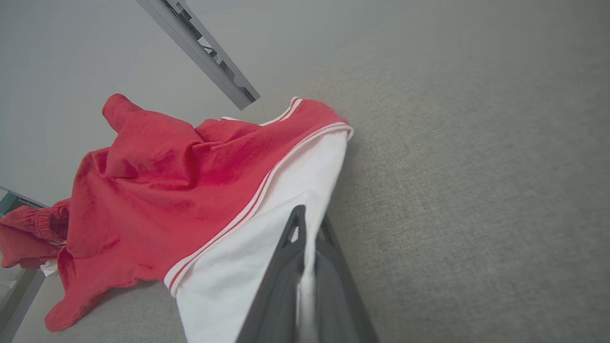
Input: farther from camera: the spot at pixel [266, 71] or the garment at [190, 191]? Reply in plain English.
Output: Between the spot at pixel [266, 71] and the garment at [190, 191], the greater distance from the camera belongs to the spot at pixel [266, 71].
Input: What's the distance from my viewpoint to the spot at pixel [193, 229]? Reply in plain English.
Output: From the viewpoint of this photo, the spot at pixel [193, 229] is 17.9 cm away.
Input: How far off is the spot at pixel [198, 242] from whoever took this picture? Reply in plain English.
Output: The spot at pixel [198, 242] has a depth from the camera of 16.5 cm.
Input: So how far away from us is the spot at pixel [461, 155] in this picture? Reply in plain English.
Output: The spot at pixel [461, 155] has a depth from the camera of 13.2 cm.
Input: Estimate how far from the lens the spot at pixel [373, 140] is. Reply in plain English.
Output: Relative to the camera, the spot at pixel [373, 140] sits at a depth of 17.2 cm.
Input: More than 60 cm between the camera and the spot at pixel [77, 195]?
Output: No
